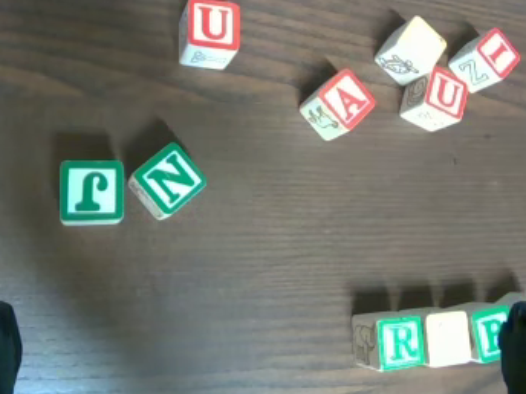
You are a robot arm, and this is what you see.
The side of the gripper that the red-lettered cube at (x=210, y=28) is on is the left.
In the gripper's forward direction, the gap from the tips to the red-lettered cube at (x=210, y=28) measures 21.9 cm.
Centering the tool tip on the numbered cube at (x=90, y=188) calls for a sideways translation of 8.2 cm left.
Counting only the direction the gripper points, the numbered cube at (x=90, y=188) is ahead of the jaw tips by 14.4 cm.
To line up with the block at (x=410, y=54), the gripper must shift right.
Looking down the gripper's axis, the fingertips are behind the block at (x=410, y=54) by 25.7 cm.
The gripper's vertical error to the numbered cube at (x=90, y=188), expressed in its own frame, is 5.1 cm down.
